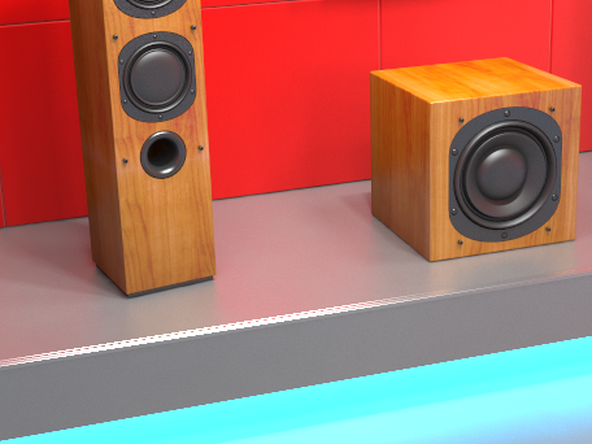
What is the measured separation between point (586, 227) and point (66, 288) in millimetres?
1200

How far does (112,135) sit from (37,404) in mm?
540

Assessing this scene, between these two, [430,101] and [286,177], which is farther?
[286,177]

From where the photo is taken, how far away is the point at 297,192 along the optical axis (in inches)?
119

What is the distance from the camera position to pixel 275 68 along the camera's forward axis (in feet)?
9.61

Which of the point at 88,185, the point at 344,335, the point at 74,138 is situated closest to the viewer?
the point at 344,335

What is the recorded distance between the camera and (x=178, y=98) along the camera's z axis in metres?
2.31

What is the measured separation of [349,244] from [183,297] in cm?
45

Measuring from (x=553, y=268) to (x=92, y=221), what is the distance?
1001mm

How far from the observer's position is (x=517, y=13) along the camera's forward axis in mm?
3091

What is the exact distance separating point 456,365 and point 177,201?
2.45 feet

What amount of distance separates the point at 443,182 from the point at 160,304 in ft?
2.16

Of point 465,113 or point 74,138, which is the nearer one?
point 465,113

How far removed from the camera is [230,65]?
9.48 feet

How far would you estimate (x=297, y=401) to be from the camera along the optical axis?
8.12 feet

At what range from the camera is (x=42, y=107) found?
9.11ft

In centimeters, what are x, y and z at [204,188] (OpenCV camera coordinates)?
(-19, -7, 240)

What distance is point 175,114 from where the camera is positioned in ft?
7.62

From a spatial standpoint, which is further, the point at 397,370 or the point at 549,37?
the point at 549,37

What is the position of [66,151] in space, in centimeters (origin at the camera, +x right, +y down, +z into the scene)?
(-57, -18, 283)

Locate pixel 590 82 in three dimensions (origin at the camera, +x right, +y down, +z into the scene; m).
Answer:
(0.82, -0.39, 3.23)

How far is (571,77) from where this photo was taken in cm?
320

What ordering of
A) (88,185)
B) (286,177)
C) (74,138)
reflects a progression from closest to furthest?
(88,185)
(74,138)
(286,177)
